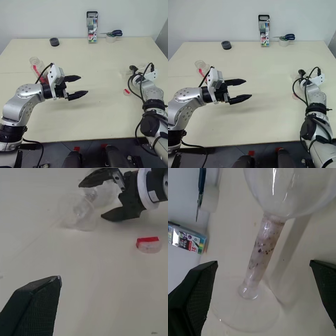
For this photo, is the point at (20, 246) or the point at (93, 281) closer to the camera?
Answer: The point at (93, 281)
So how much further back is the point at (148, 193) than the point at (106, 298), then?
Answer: 49 millimeters
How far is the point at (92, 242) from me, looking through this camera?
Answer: 363 millimeters
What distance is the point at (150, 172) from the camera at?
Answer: 311 millimeters
